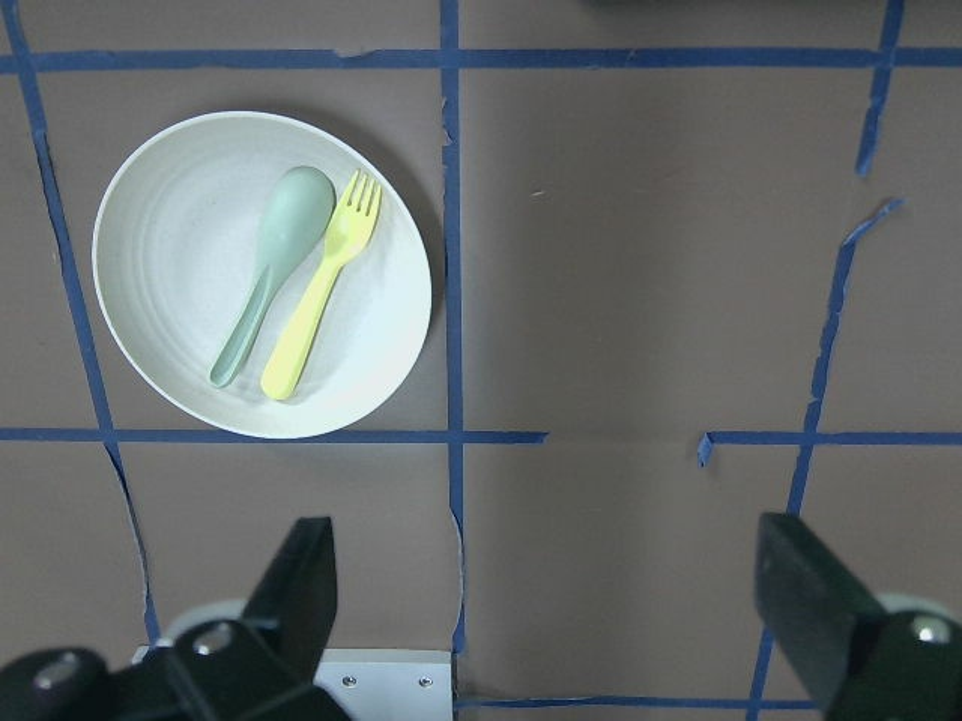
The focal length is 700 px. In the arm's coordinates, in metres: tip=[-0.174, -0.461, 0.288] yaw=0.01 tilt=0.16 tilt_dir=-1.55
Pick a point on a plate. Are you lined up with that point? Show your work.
Plate: at (175, 229)
Spot straight below the gripper: (520, 254)
Offset right in the picture: about -0.209 m
Offset up in the picture: about 0.020 m
Picture right, in the arm's axes = (cos(yaw), sin(yaw)) = (cos(0.01), sin(0.01)) = (1.000, 0.010)
Picture up, in the arm's axes = (-sin(yaw), cos(yaw)) = (-0.010, 1.000)
Move = offset right * picture right + offset up * picture up = -0.209 * (1.000, 0.010) + 0.020 * (-0.010, 1.000) = (-0.209, 0.018) m
Goal = tip + move = (-0.174, -0.461) + (-0.209, 0.018) = (-0.383, -0.443) m
Distance to move = sqrt((-0.209)^2 + 0.018^2) = 0.210 m
Lined up (within 0.02 m)? 0.210 >= 0.02, so no
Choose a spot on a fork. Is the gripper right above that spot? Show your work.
Fork: at (355, 211)
Spot straight below the gripper: (520, 254)
Offset right in the picture: about -0.095 m
Offset up in the picture: about 0.030 m
Picture right, in the arm's axes = (cos(yaw), sin(yaw)) = (cos(0.01), sin(0.01)) = (1.000, 0.010)
Picture up, in the arm's axes = (-sin(yaw), cos(yaw)) = (-0.010, 1.000)
Move = offset right * picture right + offset up * picture up = -0.095 * (1.000, 0.010) + 0.030 * (-0.010, 1.000) = (-0.095, 0.029) m
Goal = tip + move = (-0.174, -0.461) + (-0.095, 0.029) = (-0.269, -0.432) m
Distance to move = sqrt((-0.095)^2 + 0.029^2) = 0.099 m
Lined up (within 0.02 m)? 0.099 >= 0.02, so no
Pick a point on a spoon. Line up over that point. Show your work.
Spoon: at (298, 209)
Spot straight below the gripper: (520, 254)
Offset right in the picture: about -0.127 m
Offset up in the picture: about 0.032 m
Picture right, in the arm's axes = (cos(yaw), sin(yaw)) = (cos(0.01), sin(0.01)) = (1.000, 0.010)
Picture up, in the arm's axes = (-sin(yaw), cos(yaw)) = (-0.010, 1.000)
Move = offset right * picture right + offset up * picture up = -0.127 * (1.000, 0.010) + 0.032 * (-0.010, 1.000) = (-0.127, 0.031) m
Goal = tip + move = (-0.174, -0.461) + (-0.127, 0.031) = (-0.301, -0.430) m
Distance to move = sqrt((-0.127)^2 + 0.031^2) = 0.131 m
Lined up before moving (within 0.02 m)? 0.131 >= 0.02, so no
